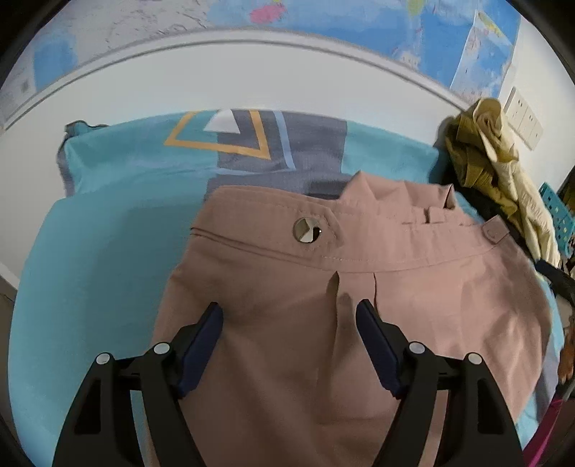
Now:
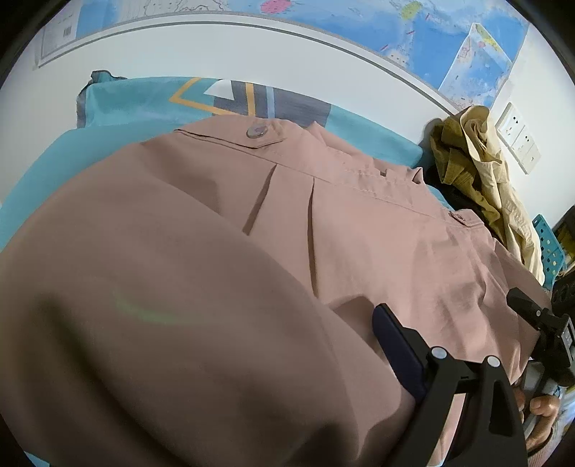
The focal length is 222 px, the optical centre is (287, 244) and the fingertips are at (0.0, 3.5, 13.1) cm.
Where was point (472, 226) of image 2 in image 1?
[499, 241]
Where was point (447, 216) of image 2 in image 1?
[480, 239]
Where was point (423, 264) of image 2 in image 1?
[470, 310]
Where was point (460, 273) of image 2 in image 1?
[498, 304]
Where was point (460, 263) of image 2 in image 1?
[495, 293]
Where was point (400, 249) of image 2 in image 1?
[451, 306]
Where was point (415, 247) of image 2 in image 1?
[461, 292]
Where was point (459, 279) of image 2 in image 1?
[497, 312]
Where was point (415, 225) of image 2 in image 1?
[461, 271]
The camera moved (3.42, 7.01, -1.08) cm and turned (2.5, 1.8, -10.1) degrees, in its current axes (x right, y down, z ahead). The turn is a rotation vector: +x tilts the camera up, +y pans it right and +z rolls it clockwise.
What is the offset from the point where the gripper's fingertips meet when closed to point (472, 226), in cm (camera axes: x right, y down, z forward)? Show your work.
Match in image 1: (499, 241)
Lens distortion: too large to triangulate
Depth ≈ 19.5 cm
Right of the camera ≈ 21.9 cm
Down from the camera ≈ -2.2 cm
Offset = (right, down, depth) - fingertips = (21.9, -2.2, 19.5) - (0.0, 3.5, 13.1) = (21.9, -5.7, 6.4) cm
Is that point where the fingertips would close? no
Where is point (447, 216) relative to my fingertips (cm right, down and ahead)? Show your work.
Match in image 1: (480, 239)
Lens distortion: too large to triangulate
Depth ≈ 19.4 cm
Right of the camera ≈ 17.4 cm
Down from the camera ≈ -3.1 cm
Offset = (right, down, depth) - fingertips = (17.4, -3.1, 19.4) - (0.0, 3.5, 13.1) = (17.4, -6.6, 6.3) cm
Is that point where the fingertips would close? no
